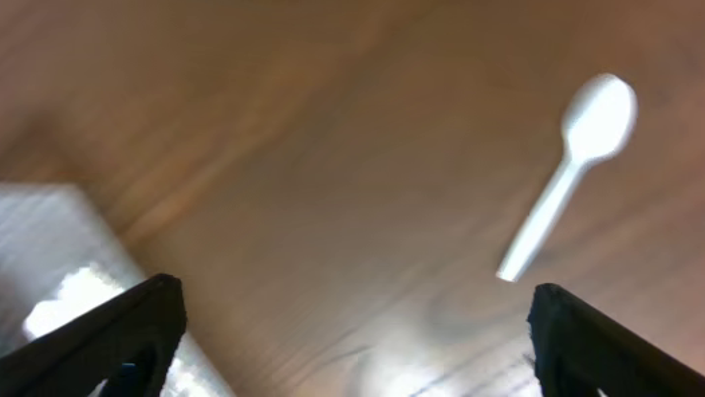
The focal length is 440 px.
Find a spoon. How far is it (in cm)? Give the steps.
Location: (597, 124)
Opposite edges: (523, 271), (619, 80)
Size in pixels = √((619 − 523)² + (271 − 80)²) = 214 px
Real size ≈ 15.7 cm
Distance from the camera = focal length × real size / size in pixels = 440 × 15.7 / 214 = 32.3 cm
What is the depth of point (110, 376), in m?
0.07
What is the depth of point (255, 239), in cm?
34.9
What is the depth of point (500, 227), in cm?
32.6
